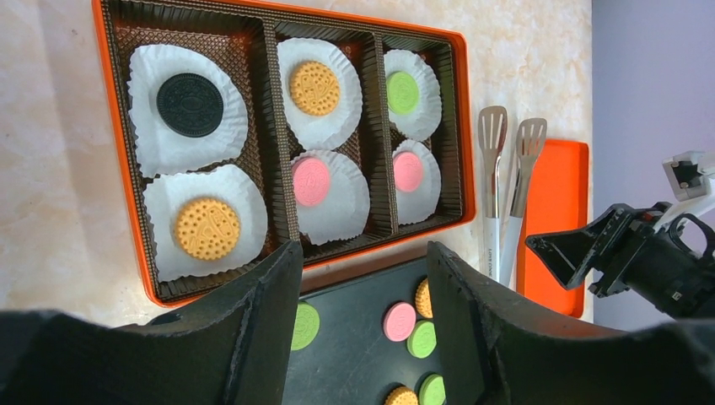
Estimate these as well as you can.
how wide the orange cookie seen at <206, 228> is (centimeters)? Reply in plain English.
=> From the image, the width of the orange cookie seen at <206, 228> is estimated at 4.8 cm.
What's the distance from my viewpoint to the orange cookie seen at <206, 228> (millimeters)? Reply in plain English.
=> Relative to the camera, the orange cookie seen at <206, 228> sits at a depth of 282 mm.
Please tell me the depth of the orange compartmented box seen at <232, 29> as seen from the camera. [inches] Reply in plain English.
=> From where the picture was taken, the orange compartmented box seen at <232, 29> is about 11.0 in away.
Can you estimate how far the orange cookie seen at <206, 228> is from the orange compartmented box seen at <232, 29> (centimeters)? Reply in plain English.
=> The distance from the orange compartmented box seen at <232, 29> to the orange cookie seen at <206, 228> is 15.5 cm.
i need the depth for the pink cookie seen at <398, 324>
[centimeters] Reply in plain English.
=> Relative to the camera, the pink cookie seen at <398, 324> sits at a depth of 41.5 cm.
